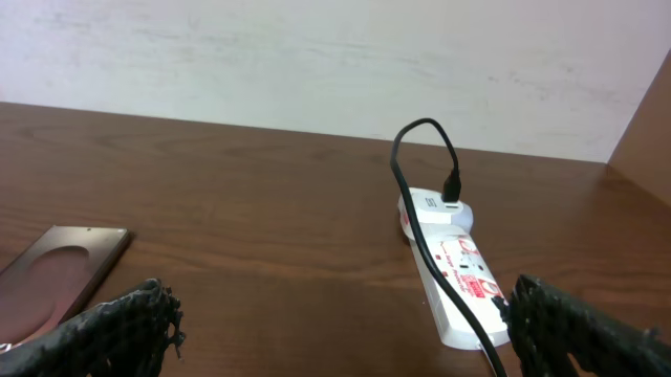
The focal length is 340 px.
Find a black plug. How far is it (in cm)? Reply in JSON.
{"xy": [453, 182], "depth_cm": 34.2}
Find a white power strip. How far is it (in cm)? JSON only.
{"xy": [446, 218], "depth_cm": 32.7}
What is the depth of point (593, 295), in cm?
32.1
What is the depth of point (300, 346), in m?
0.254
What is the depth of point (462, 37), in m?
0.528
